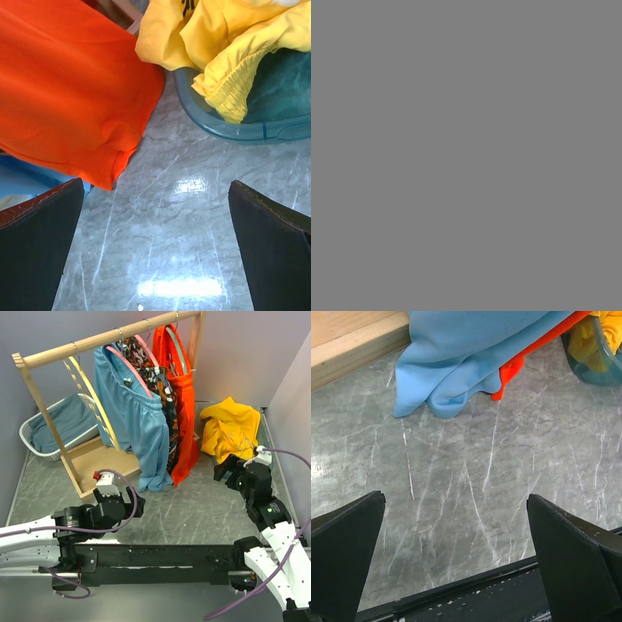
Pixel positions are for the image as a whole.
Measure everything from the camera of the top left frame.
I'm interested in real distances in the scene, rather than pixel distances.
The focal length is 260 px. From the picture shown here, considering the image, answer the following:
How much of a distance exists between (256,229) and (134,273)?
28.6cm

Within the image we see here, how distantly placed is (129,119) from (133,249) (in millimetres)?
181

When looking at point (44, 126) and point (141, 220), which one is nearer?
point (44, 126)

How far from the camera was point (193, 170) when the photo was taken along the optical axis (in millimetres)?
339

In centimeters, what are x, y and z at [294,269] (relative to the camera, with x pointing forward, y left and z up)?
(7.3, -4.1, -3.3)

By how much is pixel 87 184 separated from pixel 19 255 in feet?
0.999

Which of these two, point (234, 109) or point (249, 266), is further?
point (234, 109)

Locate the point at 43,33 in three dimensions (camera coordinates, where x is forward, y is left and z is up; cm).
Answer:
(25.6, 11.3, 12.3)

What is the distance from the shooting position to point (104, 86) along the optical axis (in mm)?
321

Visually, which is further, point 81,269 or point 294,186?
point 81,269

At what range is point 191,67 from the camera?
279 millimetres

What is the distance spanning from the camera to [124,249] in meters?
0.360

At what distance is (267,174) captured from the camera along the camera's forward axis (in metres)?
0.299

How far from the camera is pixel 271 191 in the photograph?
29.4 cm

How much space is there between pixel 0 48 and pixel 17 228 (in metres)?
0.194

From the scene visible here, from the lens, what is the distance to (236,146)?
1.053 ft

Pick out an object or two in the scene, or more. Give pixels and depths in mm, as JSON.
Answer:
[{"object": "orange shorts", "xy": [41, 84], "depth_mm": 250}, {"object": "teal tub", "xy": [262, 133], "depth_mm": 231}]

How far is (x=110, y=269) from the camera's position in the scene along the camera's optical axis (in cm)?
36.4
